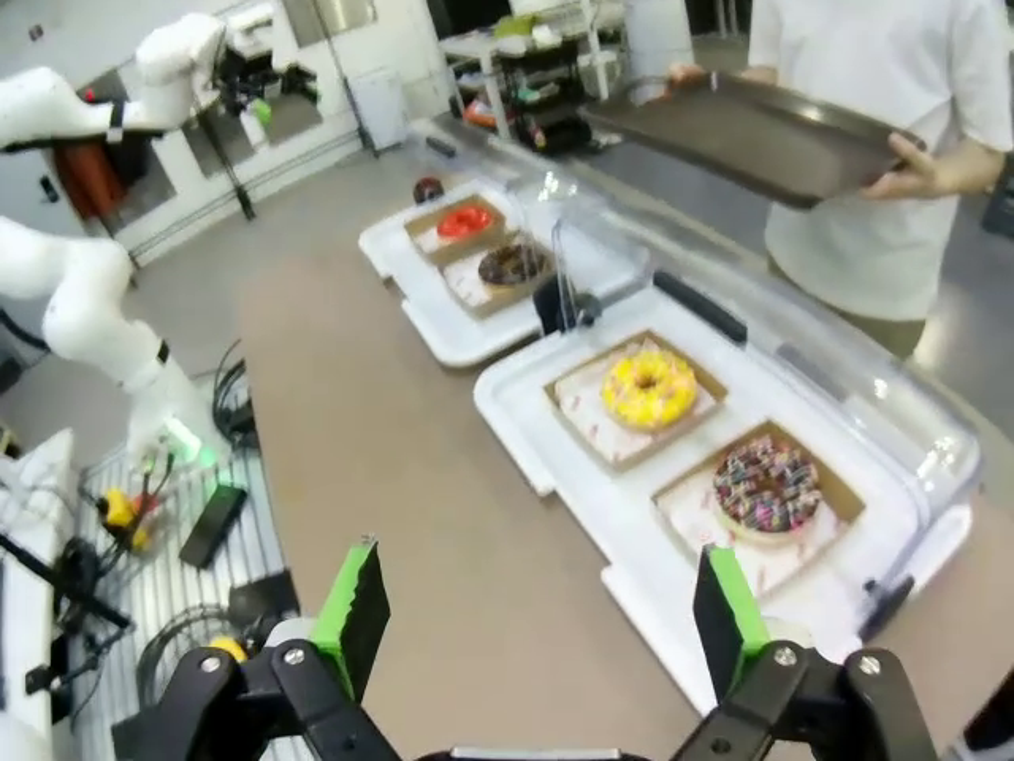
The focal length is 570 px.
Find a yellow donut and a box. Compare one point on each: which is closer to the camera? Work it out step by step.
Yellow donut: pixel (650, 389), depth ≈ 57.1 cm
Box: pixel (685, 503), depth ≈ 48.5 cm
Compare the depths: 48.5 < 57.1
Closer: box
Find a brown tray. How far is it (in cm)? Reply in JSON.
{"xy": [794, 149], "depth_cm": 56.4}
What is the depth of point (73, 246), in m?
0.691
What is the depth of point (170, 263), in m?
3.517
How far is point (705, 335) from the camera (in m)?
0.624
